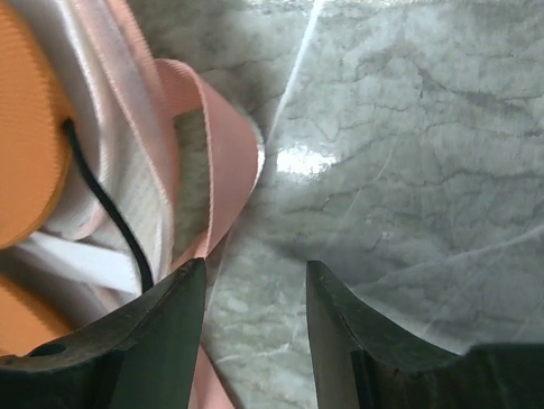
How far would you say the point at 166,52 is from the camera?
0.512 ft

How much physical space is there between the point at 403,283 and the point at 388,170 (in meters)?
0.037

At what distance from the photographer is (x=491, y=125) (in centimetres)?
11.3

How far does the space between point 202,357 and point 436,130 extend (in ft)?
0.460

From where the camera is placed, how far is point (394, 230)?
0.136 meters

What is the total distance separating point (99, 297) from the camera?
0.648ft

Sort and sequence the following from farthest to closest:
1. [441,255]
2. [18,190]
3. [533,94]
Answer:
[18,190] → [441,255] → [533,94]

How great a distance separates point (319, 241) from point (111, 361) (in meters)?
0.094

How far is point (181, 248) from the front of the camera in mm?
174

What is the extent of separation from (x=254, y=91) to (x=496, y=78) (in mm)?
71

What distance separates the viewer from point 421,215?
5.12 inches

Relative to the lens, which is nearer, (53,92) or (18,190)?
(53,92)

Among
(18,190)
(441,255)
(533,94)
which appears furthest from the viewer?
(18,190)

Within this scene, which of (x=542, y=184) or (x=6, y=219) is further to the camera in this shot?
(x=6, y=219)

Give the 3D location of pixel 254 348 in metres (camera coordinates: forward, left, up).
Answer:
(0.186, 0.008, -0.061)

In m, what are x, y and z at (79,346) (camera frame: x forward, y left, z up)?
(0.076, 0.034, -0.025)

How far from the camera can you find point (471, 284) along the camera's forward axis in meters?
0.129

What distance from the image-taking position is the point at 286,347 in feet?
0.577

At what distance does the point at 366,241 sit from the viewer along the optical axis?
142mm

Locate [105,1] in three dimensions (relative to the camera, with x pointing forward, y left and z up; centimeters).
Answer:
(12.4, 4.7, 5.7)

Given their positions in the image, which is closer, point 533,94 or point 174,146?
point 533,94

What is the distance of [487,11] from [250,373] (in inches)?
6.29

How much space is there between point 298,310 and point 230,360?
0.167ft
